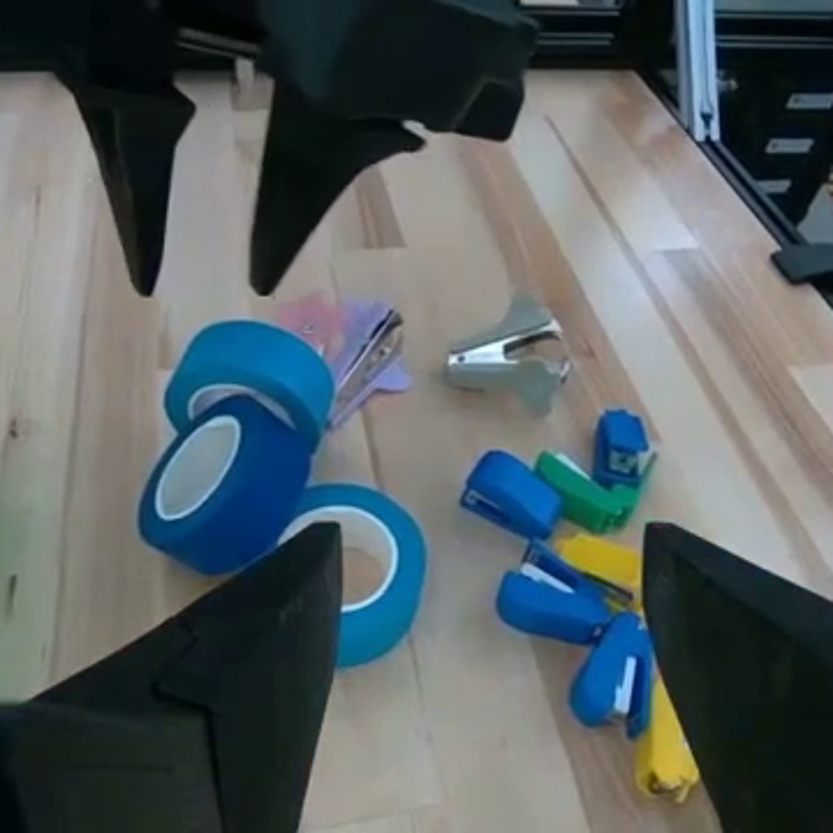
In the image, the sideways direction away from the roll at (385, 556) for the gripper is right.
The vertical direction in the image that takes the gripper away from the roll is up.
